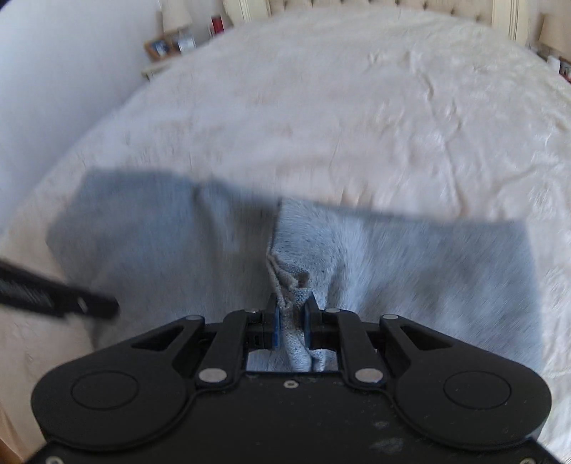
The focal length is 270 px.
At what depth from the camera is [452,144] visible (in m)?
0.28

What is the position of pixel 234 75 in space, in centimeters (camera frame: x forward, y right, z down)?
(53.5, -13.7, -37.9)

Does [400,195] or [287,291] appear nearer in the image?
[287,291]

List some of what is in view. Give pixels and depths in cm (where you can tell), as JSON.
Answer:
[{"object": "pants", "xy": [428, 268], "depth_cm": 17.0}, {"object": "bunched cuff", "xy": [294, 292], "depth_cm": 13.4}, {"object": "bedspread", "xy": [357, 106], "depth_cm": 34.7}, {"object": "tufted headboard", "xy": [321, 1]}]

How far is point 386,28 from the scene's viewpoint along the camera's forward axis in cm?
77.1

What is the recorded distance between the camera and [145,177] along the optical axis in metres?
0.31

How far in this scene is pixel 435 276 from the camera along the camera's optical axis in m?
0.17

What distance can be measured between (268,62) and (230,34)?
2.590 ft

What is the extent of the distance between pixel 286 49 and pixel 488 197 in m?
0.71

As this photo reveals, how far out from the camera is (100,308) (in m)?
0.18

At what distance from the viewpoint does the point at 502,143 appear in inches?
10.78

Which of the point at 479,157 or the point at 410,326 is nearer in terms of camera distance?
the point at 410,326

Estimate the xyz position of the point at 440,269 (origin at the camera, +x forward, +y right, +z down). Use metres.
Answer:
(0.175, 0.108, 0.024)

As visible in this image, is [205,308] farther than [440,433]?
Yes

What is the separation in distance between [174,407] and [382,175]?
0.26m

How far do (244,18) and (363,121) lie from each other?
1.54 meters

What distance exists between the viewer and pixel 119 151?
38.8cm

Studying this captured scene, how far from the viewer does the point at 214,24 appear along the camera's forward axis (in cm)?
120.9
